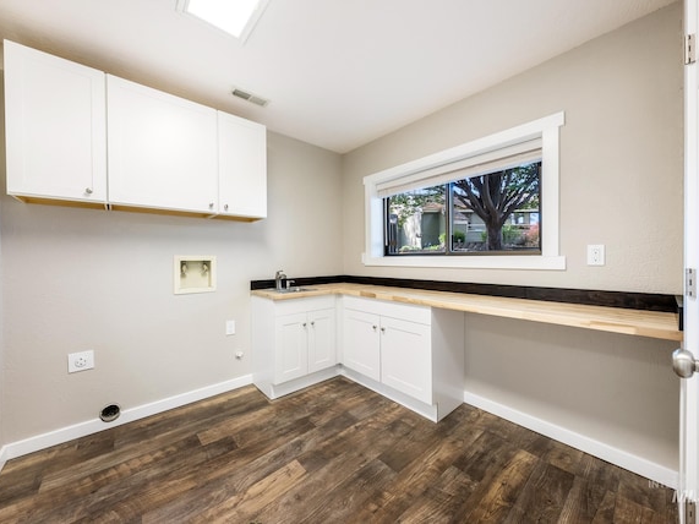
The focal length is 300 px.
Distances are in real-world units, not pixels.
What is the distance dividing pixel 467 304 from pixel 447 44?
5.07ft

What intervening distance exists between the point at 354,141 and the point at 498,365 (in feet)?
8.01

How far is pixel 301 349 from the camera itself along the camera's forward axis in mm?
2504

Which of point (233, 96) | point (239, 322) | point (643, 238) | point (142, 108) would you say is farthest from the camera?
point (239, 322)

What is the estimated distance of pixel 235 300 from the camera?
2.60 m

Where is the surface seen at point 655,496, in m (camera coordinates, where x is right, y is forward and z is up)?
(1.45, 1.43, -1.11)

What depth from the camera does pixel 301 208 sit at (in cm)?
307

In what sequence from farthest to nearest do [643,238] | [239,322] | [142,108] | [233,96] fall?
[239,322] → [233,96] → [142,108] → [643,238]

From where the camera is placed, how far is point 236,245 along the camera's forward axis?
8.56 feet

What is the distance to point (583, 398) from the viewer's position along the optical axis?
177 cm

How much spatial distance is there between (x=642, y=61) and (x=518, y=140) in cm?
63

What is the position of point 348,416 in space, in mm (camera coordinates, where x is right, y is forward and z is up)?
(-11, 2131, -1116)

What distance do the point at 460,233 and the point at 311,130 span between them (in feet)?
5.52

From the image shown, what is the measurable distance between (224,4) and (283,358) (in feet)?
7.42

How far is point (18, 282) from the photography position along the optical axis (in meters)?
1.72

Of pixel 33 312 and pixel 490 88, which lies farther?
pixel 490 88

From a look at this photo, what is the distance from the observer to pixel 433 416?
6.80 ft

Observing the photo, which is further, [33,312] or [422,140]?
[422,140]

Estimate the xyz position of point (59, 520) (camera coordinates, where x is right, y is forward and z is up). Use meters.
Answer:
(-1.30, 1.30, -1.16)

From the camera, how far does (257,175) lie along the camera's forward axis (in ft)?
7.84

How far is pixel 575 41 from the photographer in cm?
173

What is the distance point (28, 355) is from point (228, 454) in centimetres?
134

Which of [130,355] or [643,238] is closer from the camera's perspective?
[643,238]
